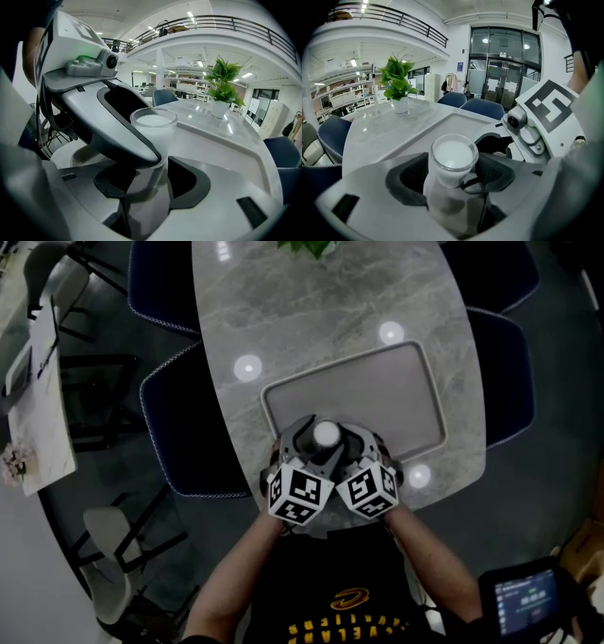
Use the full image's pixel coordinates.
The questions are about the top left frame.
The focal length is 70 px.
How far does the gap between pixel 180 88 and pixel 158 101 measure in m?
2.171

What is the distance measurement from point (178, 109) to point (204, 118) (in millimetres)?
159

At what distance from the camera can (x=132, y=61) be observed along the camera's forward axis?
3.573m

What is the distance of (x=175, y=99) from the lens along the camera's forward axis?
78.5 cm

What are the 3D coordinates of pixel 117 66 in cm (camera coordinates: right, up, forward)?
(-241.9, 393.3, 400.7)

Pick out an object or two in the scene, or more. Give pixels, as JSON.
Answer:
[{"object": "cup", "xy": [151, 124]}]

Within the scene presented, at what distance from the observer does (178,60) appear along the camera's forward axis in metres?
1.852

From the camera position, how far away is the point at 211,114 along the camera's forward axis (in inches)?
14.38

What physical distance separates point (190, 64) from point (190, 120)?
2694mm

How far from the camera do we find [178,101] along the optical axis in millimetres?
657

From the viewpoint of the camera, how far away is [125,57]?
3.236 metres

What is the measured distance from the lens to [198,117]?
1.110 feet

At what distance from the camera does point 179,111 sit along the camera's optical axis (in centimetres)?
40.5

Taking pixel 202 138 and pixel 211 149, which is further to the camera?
pixel 202 138

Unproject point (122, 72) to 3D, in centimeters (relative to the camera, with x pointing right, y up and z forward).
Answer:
(-214.4, 371.6, 452.6)

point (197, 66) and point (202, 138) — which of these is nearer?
point (202, 138)

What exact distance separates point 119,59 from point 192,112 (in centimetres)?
486.2
